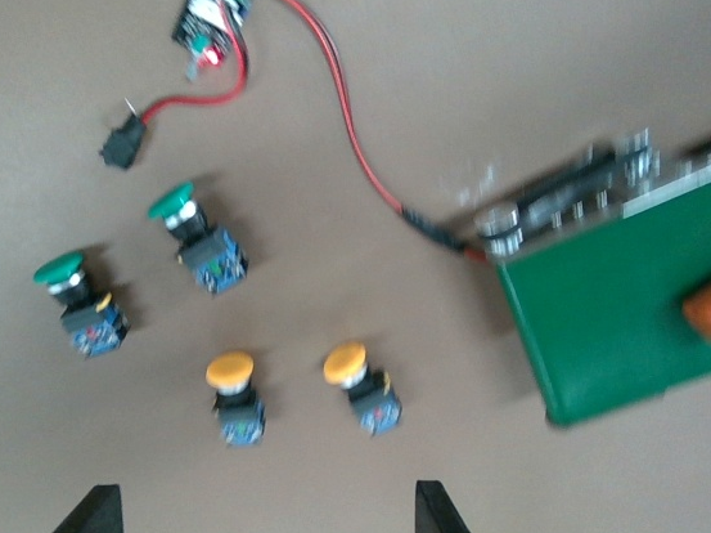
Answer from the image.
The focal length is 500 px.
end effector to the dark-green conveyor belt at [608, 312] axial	6.8 inches
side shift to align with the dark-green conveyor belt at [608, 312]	Right: 8.5 inches
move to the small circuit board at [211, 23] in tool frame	Left: 1.9 inches, up: 8.9 inches, forward: 6.6 inches
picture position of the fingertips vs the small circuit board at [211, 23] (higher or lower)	Lower
